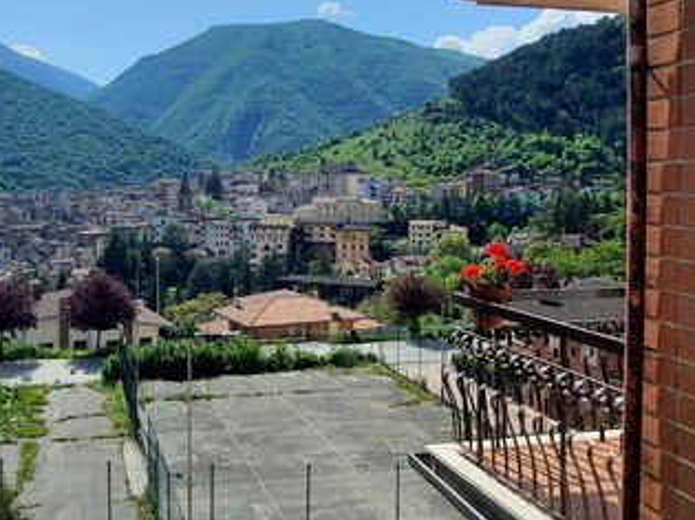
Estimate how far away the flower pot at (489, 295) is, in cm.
354.1
